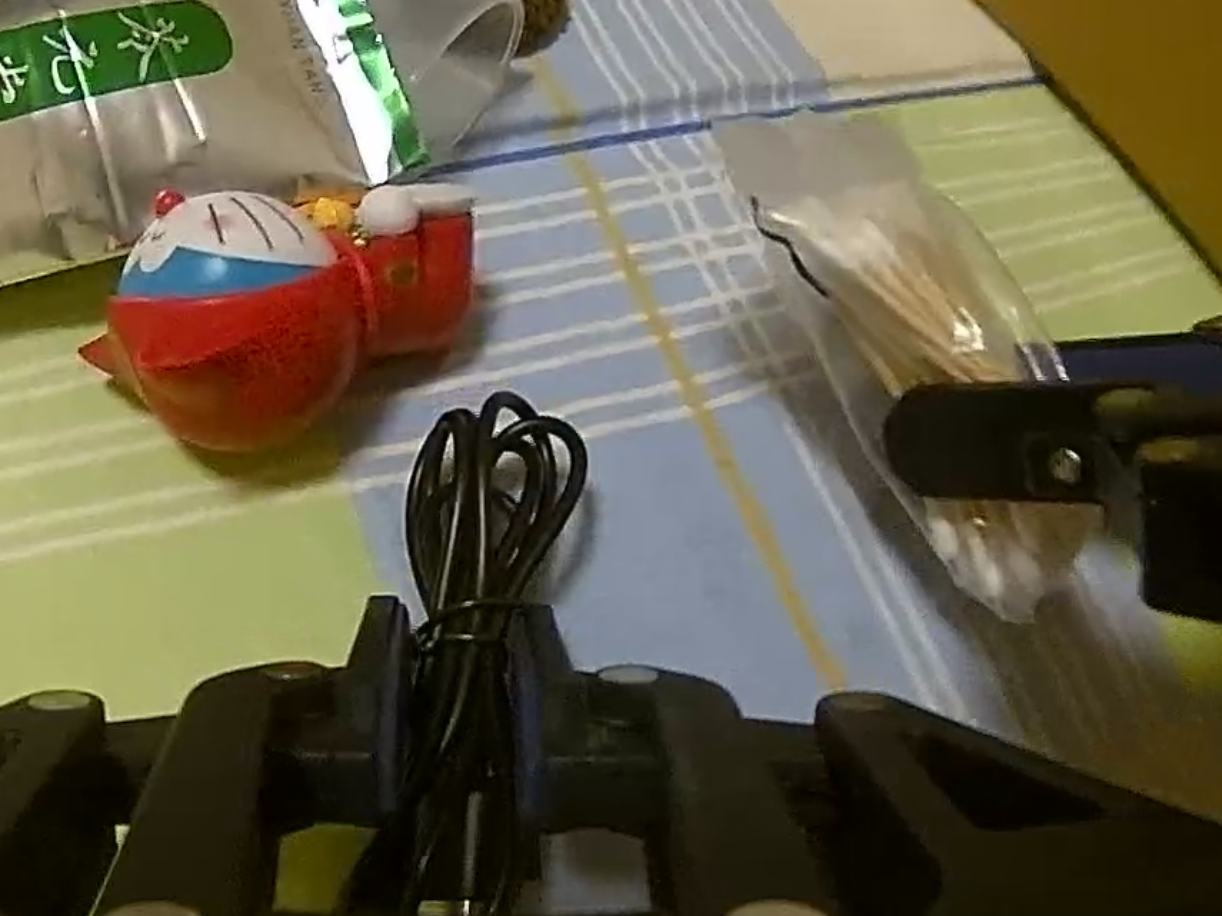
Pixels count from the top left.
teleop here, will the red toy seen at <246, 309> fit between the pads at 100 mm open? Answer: Yep.
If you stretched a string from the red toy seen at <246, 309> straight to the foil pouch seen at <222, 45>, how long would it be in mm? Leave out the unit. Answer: 65
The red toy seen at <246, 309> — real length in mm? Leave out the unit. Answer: 64
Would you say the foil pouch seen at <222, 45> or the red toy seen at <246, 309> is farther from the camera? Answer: foil pouch
